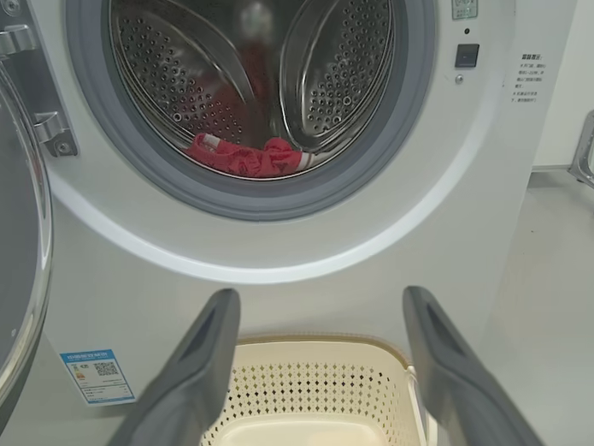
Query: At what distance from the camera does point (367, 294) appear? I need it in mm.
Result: 480 millimetres.
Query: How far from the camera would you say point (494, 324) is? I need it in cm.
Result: 67.0 centimetres.
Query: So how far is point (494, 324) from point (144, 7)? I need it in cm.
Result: 73.6 centimetres.
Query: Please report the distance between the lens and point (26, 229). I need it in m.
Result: 0.244 metres.
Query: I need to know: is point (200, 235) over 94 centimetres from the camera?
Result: No.
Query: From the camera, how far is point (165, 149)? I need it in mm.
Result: 401 millimetres.
